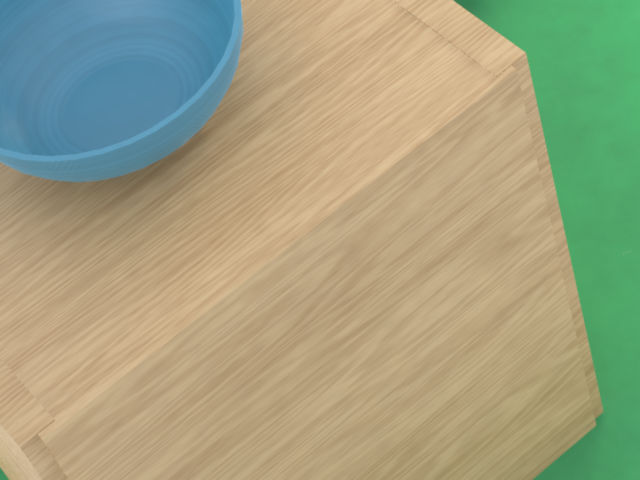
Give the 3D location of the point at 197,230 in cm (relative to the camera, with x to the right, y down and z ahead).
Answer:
(-5.2, -0.4, 81.0)

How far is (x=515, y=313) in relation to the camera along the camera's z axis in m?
0.934

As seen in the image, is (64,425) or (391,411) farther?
(391,411)

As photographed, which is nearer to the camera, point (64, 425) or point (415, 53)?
point (64, 425)

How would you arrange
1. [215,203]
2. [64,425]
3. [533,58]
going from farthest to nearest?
[533,58] > [215,203] > [64,425]

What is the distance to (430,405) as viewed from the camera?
0.933 metres

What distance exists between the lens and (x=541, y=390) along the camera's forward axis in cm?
99.3

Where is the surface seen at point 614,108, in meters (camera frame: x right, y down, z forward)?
(0.184, -0.082, 1.187)

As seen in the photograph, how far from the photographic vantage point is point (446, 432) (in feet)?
3.138

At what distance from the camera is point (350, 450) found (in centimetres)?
91.0

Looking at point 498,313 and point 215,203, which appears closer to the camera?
point 215,203

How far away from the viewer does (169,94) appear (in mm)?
857

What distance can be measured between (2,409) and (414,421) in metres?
0.236

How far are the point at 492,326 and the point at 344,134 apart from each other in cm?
15.5

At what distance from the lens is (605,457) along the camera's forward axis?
103.9cm

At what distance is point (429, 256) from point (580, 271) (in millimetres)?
278

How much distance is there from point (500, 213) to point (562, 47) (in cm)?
37.5

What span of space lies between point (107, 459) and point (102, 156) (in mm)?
127

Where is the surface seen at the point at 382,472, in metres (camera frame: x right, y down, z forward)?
(0.031, 0.115, 0.939)

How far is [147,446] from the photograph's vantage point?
2.652 feet

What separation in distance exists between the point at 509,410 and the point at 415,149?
0.223 meters

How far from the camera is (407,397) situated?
915 mm

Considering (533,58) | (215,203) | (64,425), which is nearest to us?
(64,425)
